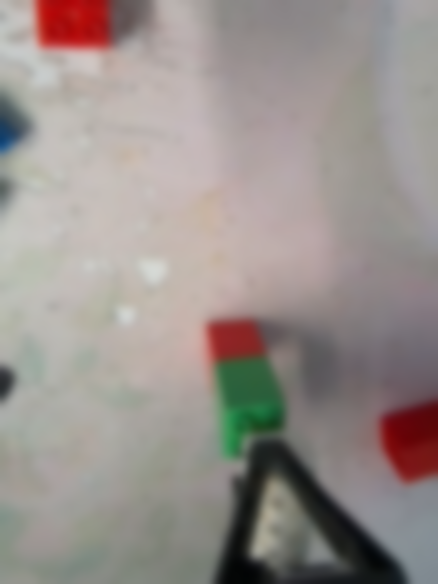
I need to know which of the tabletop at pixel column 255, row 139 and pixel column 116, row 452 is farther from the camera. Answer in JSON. {"estimate": "pixel column 116, row 452"}
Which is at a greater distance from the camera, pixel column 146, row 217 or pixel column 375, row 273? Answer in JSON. {"estimate": "pixel column 375, row 273"}
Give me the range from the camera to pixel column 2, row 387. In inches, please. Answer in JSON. {"estimate_in": 4.1}
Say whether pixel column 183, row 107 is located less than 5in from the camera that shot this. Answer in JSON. {"estimate": false}
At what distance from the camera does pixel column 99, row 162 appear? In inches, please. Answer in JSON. {"estimate_in": 10.6}
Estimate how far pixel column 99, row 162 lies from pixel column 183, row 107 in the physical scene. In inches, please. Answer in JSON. {"estimate_in": 2.3}
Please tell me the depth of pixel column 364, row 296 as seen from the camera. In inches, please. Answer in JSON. {"estimate_in": 13.4}
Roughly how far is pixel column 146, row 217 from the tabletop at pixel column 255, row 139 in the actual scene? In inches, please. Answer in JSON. {"estimate_in": 3.2}
